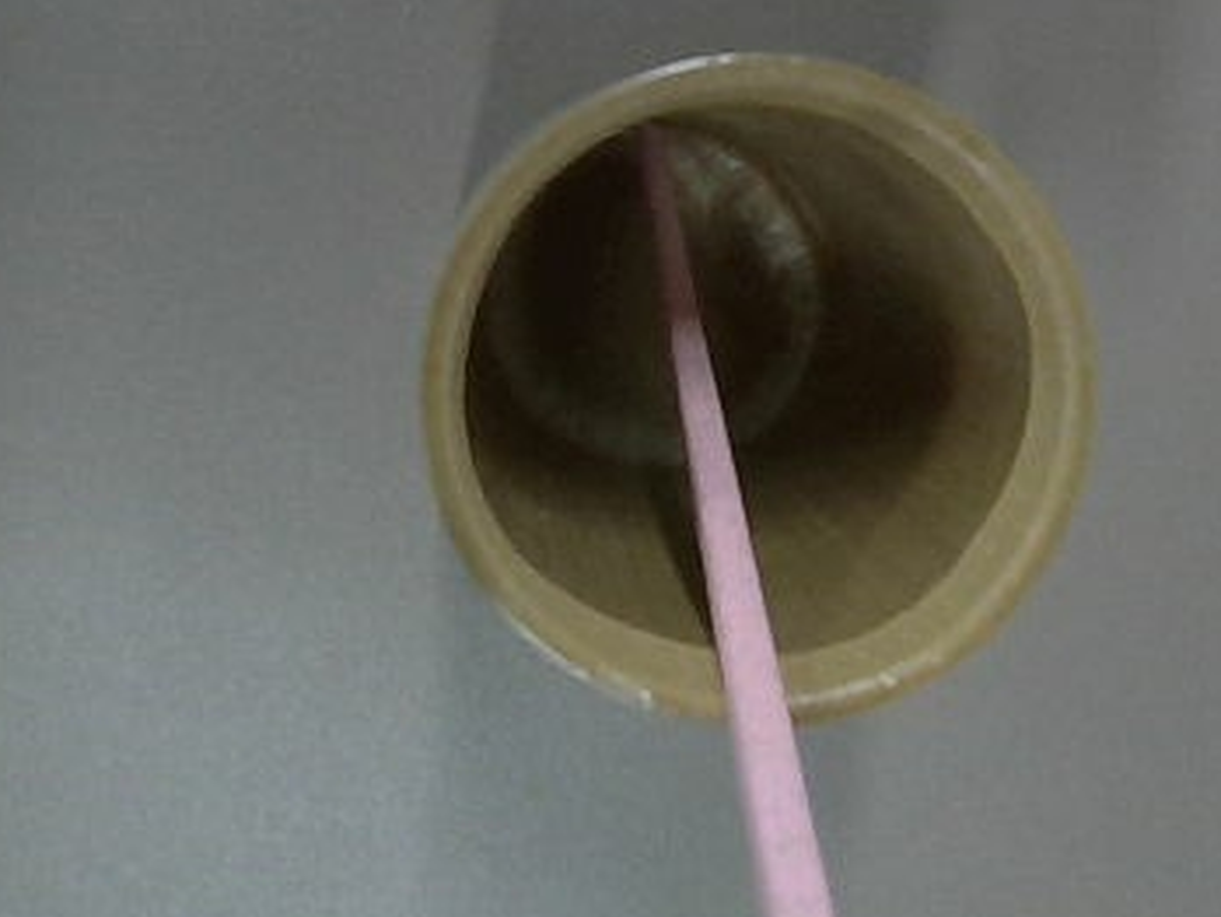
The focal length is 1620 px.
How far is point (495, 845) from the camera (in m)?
0.324
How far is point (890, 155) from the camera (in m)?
0.205
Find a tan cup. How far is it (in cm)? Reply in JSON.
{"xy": [844, 372], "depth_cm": 29.5}
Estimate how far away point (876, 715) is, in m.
0.332
